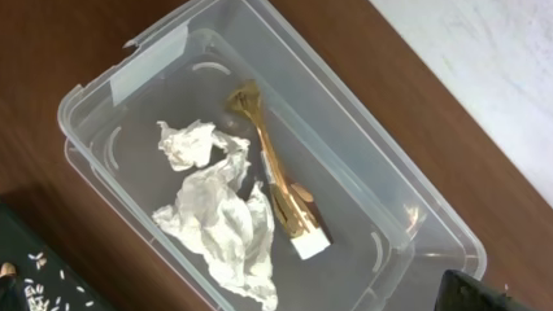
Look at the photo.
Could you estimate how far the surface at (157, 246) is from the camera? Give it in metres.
0.365 m

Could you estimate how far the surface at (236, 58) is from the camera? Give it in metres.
0.419 m

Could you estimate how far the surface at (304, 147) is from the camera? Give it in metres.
0.435 m

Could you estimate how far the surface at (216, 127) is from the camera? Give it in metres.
0.404 m

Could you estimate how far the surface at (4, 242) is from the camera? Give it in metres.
0.321 m

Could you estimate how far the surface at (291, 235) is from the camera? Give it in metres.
0.390 m

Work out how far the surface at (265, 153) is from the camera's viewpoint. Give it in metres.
0.385 m

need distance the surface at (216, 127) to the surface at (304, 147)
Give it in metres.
0.093 m

